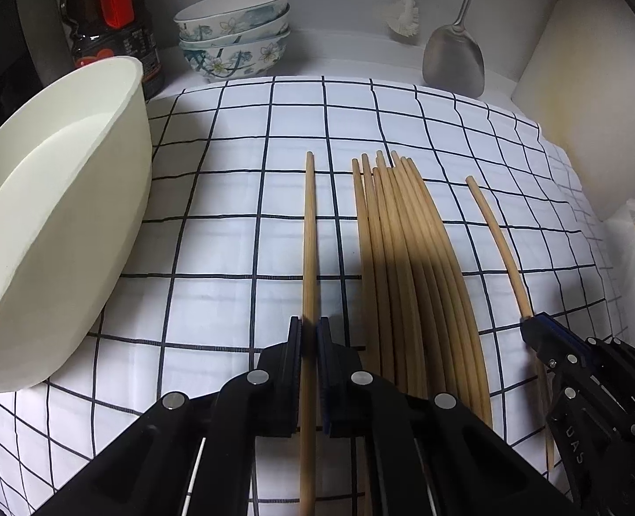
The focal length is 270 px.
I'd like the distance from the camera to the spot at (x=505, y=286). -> 0.152 m
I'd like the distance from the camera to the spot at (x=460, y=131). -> 0.219 m
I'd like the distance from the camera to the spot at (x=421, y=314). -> 0.135 m
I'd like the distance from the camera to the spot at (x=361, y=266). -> 0.148 m
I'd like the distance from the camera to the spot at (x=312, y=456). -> 0.099 m
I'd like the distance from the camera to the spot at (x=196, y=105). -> 0.200 m
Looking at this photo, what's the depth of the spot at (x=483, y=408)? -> 0.110 m
